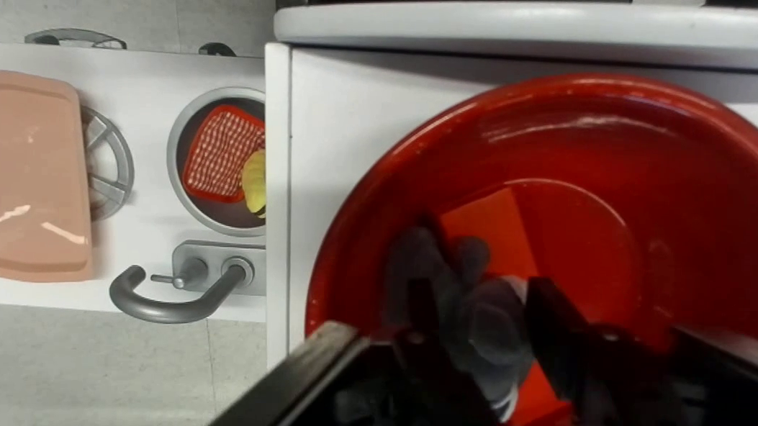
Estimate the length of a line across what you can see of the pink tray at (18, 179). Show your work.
Real size ≈ 22.6 cm
Opposite edges: (5, 71), (25, 280)
Size in pixels = √((25 - 5)² + (280 - 71)²) = 210 px
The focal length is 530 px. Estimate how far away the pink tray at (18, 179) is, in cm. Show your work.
Depth = focal length × real size / size in pixels = 530 × 22.6 / 210 = 57.0 cm
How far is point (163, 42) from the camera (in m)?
0.982
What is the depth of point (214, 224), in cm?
60.0
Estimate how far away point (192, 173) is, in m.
0.584
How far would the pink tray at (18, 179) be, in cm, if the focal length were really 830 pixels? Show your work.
Depth = focal length × real size / size in pixels = 830 × 22.6 / 210 = 89.3 cm
